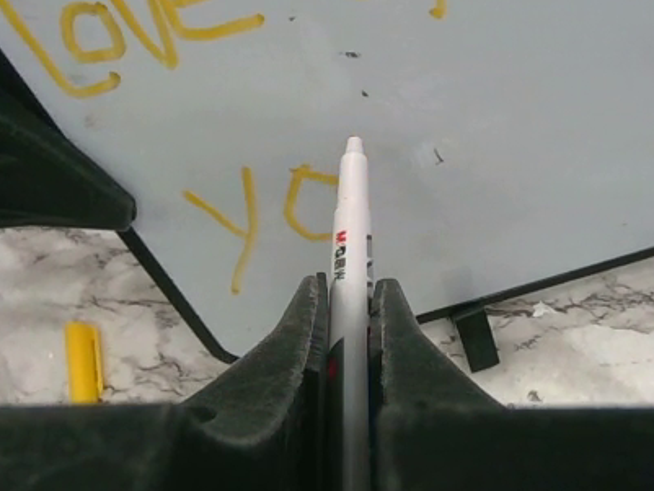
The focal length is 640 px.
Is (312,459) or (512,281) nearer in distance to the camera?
(312,459)

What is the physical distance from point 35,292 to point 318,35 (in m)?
0.231

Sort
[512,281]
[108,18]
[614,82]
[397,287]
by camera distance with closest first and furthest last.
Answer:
[397,287] < [108,18] < [614,82] < [512,281]

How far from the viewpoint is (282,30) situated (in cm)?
17.1

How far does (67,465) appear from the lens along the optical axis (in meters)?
0.034

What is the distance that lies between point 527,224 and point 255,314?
0.110m

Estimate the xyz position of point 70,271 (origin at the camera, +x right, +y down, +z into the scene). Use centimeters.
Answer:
(-12.8, 1.3, 33.4)

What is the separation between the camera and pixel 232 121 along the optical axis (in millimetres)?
190

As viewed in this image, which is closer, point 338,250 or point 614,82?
point 338,250

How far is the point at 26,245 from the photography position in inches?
13.58

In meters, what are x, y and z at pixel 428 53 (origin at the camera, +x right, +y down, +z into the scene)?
(0.029, -0.055, 0.179)

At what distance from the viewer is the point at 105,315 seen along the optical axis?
0.321 m

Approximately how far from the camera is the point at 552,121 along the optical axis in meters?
0.200

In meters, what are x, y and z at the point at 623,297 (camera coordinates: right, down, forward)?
(0.129, 0.023, 0.269)

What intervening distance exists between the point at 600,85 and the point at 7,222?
0.612 ft

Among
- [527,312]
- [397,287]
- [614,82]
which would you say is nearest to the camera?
[397,287]

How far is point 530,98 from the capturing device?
19.3 centimetres

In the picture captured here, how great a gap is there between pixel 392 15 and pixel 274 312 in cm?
12.8

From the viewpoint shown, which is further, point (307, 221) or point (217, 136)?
point (307, 221)

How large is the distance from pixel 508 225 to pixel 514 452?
0.209 m

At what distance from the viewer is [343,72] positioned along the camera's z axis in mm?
181

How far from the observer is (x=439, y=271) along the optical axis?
24.8cm

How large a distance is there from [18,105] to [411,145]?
11.4 centimetres
